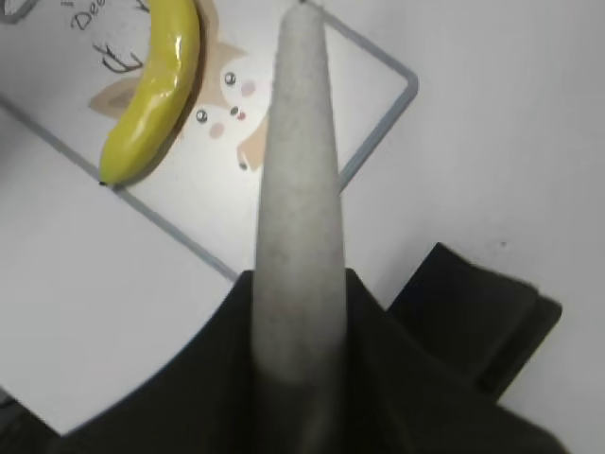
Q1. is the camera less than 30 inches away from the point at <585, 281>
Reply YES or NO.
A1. YES

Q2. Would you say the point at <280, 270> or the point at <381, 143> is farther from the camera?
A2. The point at <381, 143>

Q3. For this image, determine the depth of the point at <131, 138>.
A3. 13.6 inches

